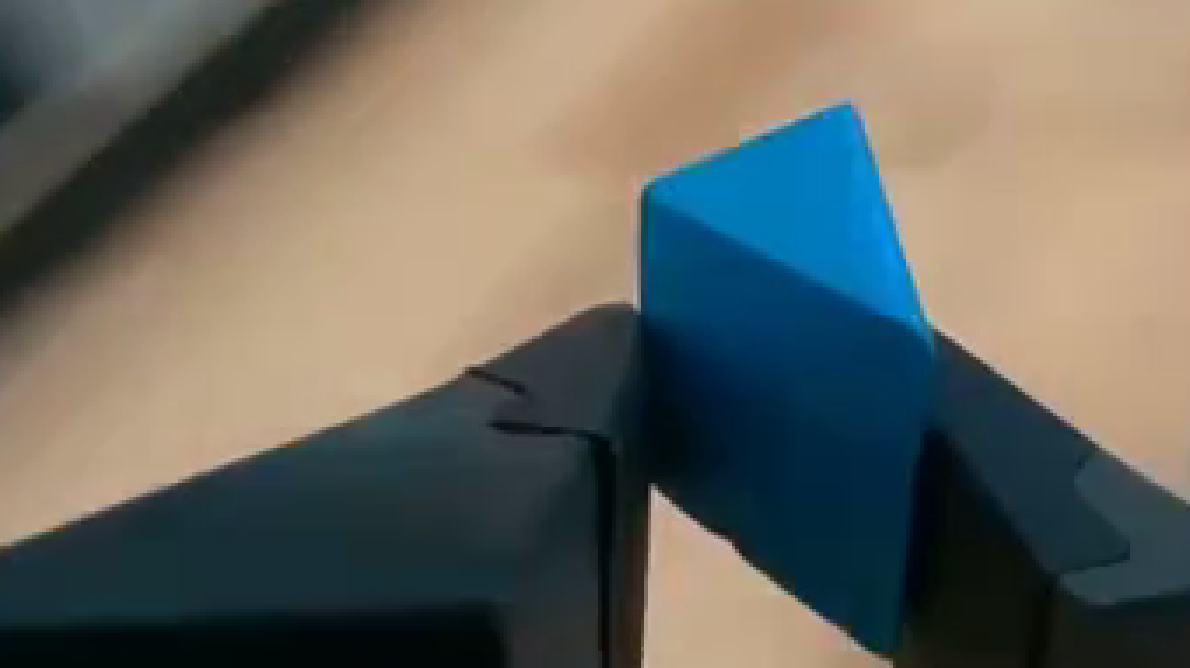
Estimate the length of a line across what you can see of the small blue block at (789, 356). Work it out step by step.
Physical span ≈ 4.0 cm
Opposite edges: (771, 133), (811, 607)
Apparent span = √((811 − 771)² + (607 − 133)²) = 476 px
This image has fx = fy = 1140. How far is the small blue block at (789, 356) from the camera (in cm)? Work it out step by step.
Distance from the camera = focal length × physical span / apparent span = 1140 × 4.0 / 476 = 9.6 cm
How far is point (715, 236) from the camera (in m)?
0.090
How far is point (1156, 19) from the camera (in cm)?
29.8
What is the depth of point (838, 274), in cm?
8.6
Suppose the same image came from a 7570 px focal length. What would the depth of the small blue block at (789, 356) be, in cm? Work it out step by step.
Distance from the camera = focal length × physical span / apparent span = 7570 × 4.0 / 476 = 63.6 cm
